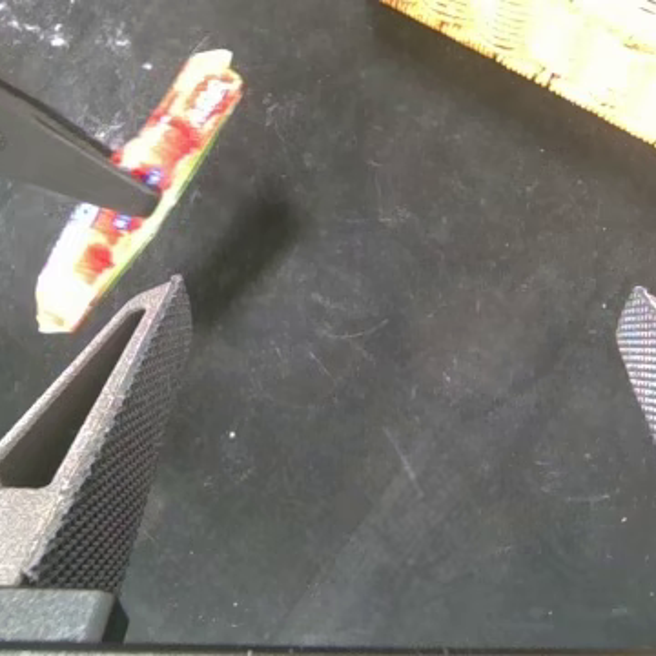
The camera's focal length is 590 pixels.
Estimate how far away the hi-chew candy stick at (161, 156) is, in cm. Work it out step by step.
Real size: about 13.8 cm
Endpoints: (39, 327), (231, 61)
Apparent size = sqrt((231 - 39)^2 + (327 - 61)^2) = 328 px
Depth = focal length * real size / apparent size = 590 * 13.8 / 328 = 24.8 cm
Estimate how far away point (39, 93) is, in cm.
34.4
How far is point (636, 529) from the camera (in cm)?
24.5
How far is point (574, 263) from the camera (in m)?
0.268
